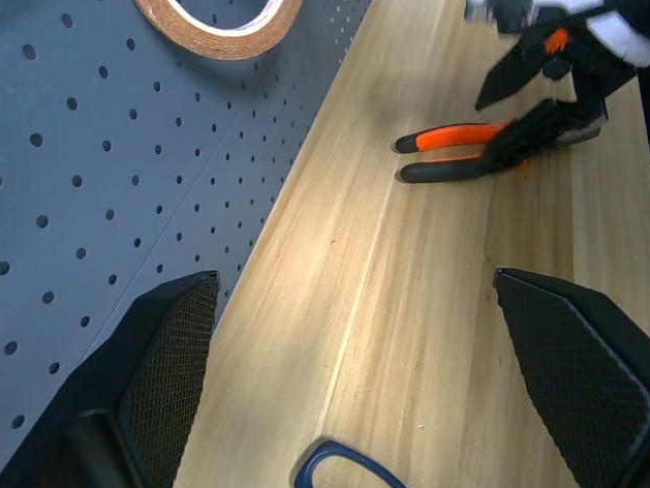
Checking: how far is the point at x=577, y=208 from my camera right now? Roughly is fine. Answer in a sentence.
Its depth is about 300mm.

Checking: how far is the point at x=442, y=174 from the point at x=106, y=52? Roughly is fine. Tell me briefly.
About 245mm, straight-line.

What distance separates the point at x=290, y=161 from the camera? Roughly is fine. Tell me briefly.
Roughly 379mm.

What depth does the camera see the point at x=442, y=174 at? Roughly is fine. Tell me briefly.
Depth: 331mm.

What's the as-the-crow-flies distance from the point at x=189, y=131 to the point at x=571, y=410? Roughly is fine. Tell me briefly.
Roughly 238mm in a straight line.

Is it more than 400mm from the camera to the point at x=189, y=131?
Nope

